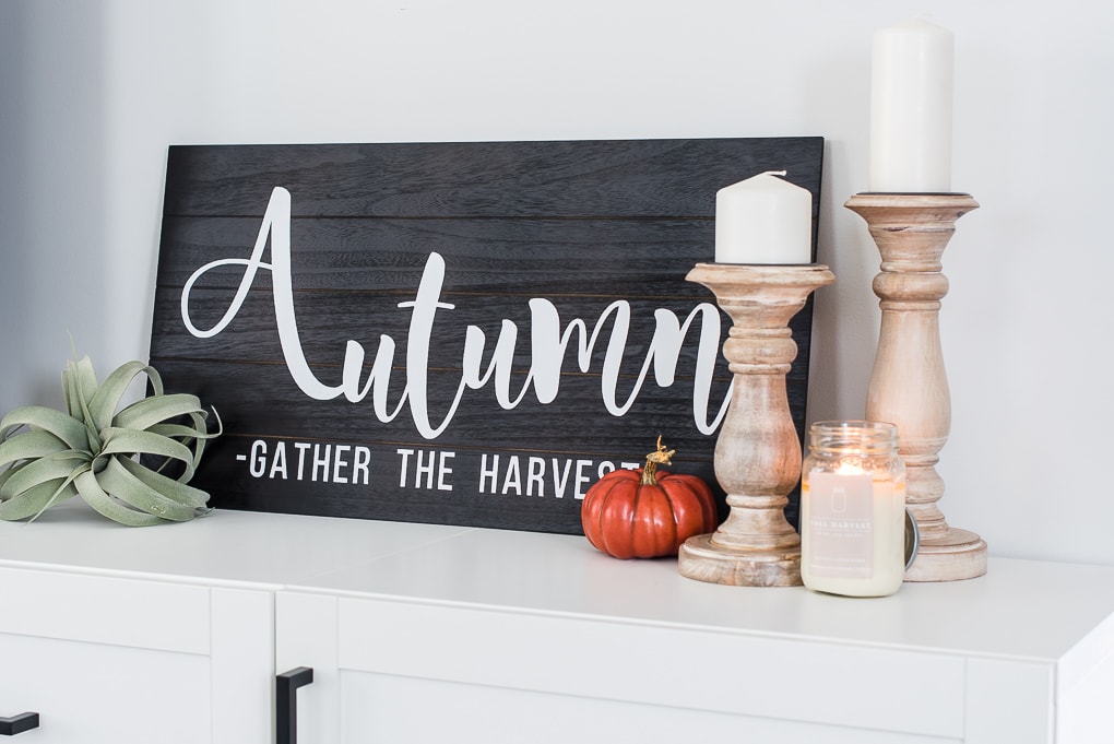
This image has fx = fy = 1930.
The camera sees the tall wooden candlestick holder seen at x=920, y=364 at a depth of 1.58 meters.
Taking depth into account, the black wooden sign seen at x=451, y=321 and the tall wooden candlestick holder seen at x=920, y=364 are 0.47 meters apart.
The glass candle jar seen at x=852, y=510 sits 1.48 meters from the camera.
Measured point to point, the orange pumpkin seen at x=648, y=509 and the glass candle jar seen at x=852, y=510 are 0.20 meters apart.
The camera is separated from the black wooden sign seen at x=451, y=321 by 1.83 meters.
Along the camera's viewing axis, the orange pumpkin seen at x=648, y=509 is 1.61 meters out.
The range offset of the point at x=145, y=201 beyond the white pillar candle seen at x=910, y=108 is 0.43 meters.
